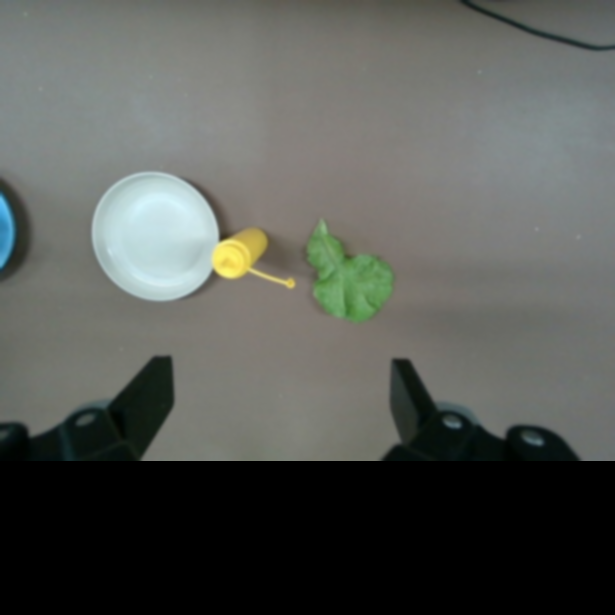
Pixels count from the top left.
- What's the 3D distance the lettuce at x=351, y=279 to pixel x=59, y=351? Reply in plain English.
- Between the lettuce at x=351, y=279 and pixel x=59, y=351, the distance is 51.0 centimeters.
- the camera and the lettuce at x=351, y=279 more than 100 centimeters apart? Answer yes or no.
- no
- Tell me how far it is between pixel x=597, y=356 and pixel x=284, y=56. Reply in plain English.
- In the real scene, pixel x=597, y=356 and pixel x=284, y=56 are separated by 67.5 centimeters, point to point.
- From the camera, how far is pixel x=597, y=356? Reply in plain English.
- Along the camera's viewing axis, pixel x=597, y=356 is 58.8 centimeters out.
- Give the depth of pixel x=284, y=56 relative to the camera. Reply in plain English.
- The distance between the lens and pixel x=284, y=56 is 54.1 centimeters.
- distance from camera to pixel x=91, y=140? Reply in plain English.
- Looking through the camera, pixel x=91, y=140 is about 57.2 centimeters away.
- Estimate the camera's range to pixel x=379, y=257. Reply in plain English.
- The distance from the camera to pixel x=379, y=257 is 58.0 centimeters.
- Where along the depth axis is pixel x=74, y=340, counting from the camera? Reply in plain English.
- Relative to the camera, pixel x=74, y=340 sits at a depth of 62.2 centimeters.
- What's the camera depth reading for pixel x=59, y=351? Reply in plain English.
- The distance between the lens and pixel x=59, y=351 is 62.6 centimeters.
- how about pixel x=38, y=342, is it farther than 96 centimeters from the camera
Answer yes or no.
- no
